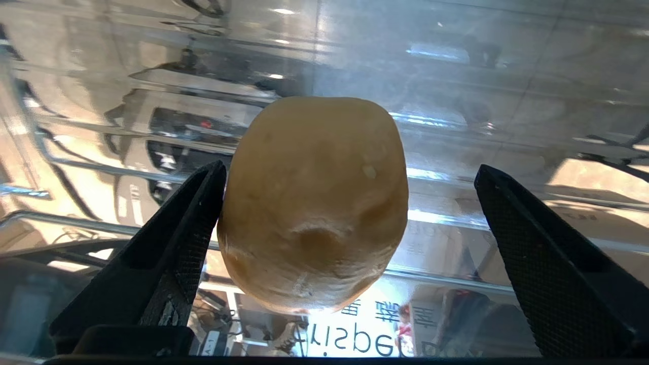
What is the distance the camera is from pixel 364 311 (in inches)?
6.36

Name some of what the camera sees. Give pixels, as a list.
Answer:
- potato (314, 203)

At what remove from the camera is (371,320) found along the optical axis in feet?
0.520
